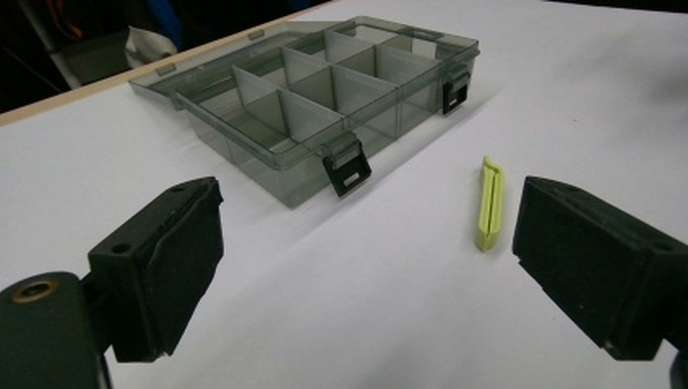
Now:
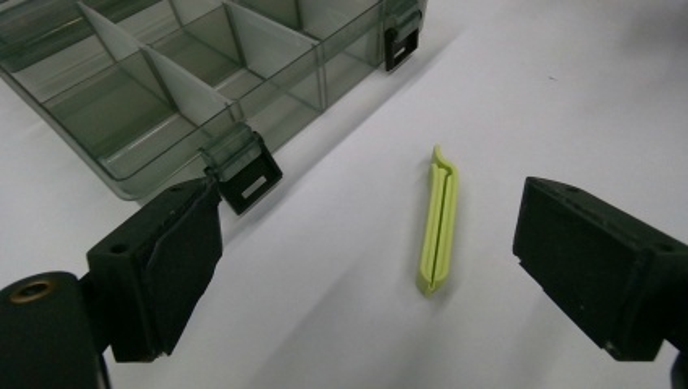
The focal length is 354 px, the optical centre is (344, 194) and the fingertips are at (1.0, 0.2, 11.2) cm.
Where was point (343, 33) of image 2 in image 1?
[415, 81]
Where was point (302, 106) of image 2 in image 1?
[380, 135]
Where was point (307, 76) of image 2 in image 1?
[389, 108]
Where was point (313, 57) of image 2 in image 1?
[395, 95]
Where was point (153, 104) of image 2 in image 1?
[271, 133]
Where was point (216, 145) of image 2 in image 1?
[333, 142]
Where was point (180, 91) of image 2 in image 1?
[299, 118]
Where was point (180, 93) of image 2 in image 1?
[298, 119]
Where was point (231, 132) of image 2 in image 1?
[341, 136]
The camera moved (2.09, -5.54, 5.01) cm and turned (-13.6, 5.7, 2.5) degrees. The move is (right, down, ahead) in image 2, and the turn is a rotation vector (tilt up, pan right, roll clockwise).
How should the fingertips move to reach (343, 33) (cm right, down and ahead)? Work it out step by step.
Match in image 1: (415, 81)
Lens distortion: small
Corrected for the turn = (415, 81) rotated by (13.6, -5.7, -2.5) degrees = (377, -21)
Parallax in y = -21 − 33 = -54 px
Pixels from centre = -21 − 194 = -215 px
Depth = (focal length × move down − pixels from centre × move ahead) / parallax = (354 × (-5.54) − (-215) × 5.01) / (-54) = (-1961.16 − (-1077.15)) / (-54) = -884.01 / (-54) = 16.4 cm
Right of the camera = (x − centre x) × depth / focal length = (343 − 344) × 16.4 / 354 = 0.0 cm
Down from the camera = (y − centre y) × depth / focal length = (33 − 194) × 16.4 / 354 = -7.5 cm
From the fingertips = (right, down, depth) − fingertips = (0.0, -7.5, 16.4) − (1.0, 0.2, 11.2) = (-1.0, -7.7, 5.2) cm
Would the fingertips close on that exact spot? no
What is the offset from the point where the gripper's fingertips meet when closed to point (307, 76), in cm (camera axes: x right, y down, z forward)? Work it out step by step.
Match in image 1: (389, 108)
Lens distortion: small
Corrected for the turn = (389, 108) rotated by (13.6, -5.7, -2.5) degrees = (350, 11)
Parallax in y = 11 − 76 = -65 px
Pixels from centre = 11 − 194 = -183 px
Depth = (focal length × move down − pixels from centre × move ahead) / parallax = (354 × (-5.54) − (-183) × 5.01) / (-65) = (-1961.16 − (-916.83)) / (-65) = -1044.33 / (-65) = 16.1 cm
Right of the camera = (x − centre x) × depth / focal length = (307 − 344) × 16.1 / 354 = -1.7 cm
Down from the camera = (y − centre y) × depth / focal length = (76 − 194) × 16.1 / 354 = -5.4 cm
From the fingertips = (right, down, depth) − fingertips = (-1.7, -5.4, 16.1) − (1.0, 0.2, 11.2) = (-2.7, -5.6, 4.9) cm
Would the fingertips close on that exact spot? no
